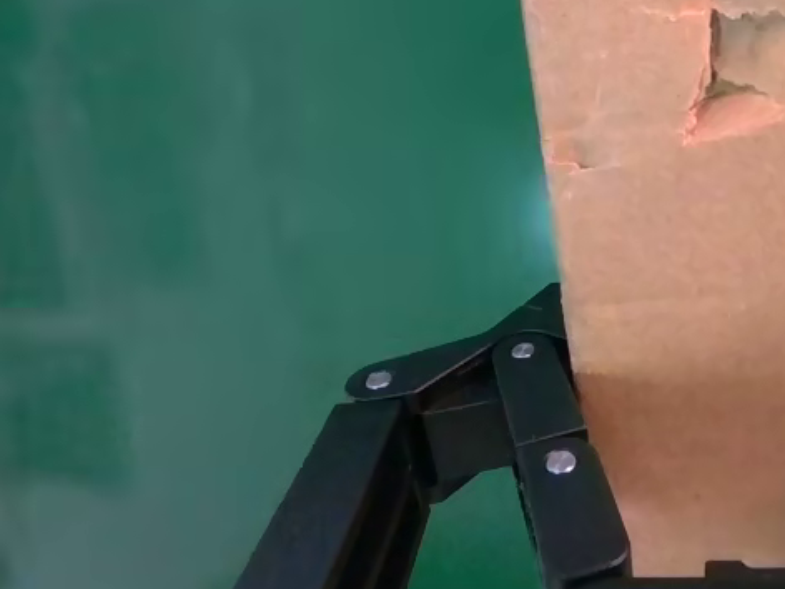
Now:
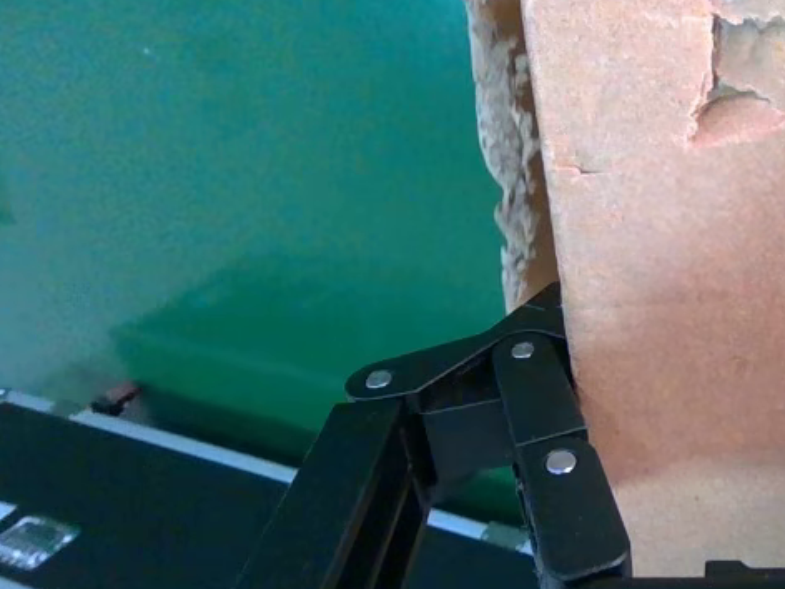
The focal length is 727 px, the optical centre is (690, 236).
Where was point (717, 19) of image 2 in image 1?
moved
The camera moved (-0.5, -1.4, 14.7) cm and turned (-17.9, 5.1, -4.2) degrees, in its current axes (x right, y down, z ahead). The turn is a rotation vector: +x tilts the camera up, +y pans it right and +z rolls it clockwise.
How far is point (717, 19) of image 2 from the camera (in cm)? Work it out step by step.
Match in image 1: it moved, so can't triangulate
Depth by eye: about 10.2 cm
